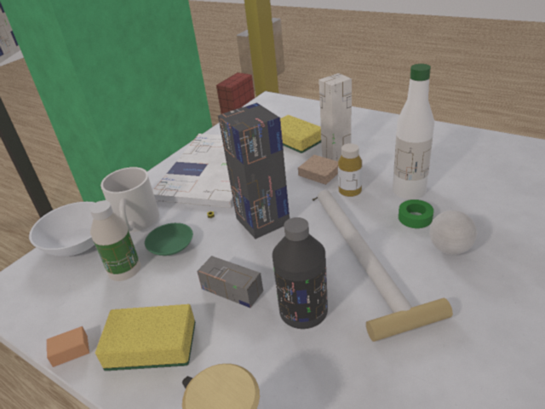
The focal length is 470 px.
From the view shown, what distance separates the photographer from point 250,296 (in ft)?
2.151

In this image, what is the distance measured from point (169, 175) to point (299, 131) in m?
0.293

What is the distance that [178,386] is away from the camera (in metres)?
0.575

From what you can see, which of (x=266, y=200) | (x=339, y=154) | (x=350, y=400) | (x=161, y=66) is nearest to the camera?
(x=350, y=400)

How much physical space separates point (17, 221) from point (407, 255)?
7.635ft

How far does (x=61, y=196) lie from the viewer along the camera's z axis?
2610mm

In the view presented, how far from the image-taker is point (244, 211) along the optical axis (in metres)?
0.778

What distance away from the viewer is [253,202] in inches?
29.27

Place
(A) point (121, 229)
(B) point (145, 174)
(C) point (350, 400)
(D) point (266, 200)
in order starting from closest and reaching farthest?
(C) point (350, 400), (A) point (121, 229), (D) point (266, 200), (B) point (145, 174)

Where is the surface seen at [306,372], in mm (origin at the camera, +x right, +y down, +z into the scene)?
(42, 206, 573)

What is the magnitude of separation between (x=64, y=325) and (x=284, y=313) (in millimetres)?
321

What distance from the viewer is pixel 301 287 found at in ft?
1.899

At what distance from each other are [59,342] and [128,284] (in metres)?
0.137

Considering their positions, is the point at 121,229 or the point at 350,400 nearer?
the point at 350,400

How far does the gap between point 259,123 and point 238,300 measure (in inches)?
10.10

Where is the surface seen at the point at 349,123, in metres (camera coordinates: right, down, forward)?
(0.152, -0.159, 0.923)

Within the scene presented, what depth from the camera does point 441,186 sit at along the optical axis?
0.857 metres

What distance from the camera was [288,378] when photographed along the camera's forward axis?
569mm

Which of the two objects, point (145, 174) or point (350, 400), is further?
point (145, 174)

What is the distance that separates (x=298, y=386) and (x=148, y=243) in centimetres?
36.2

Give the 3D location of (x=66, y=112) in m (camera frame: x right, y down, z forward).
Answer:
(-0.758, -0.341, 1.720)

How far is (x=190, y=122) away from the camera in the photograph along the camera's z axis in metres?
2.073

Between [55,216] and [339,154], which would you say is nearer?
[55,216]
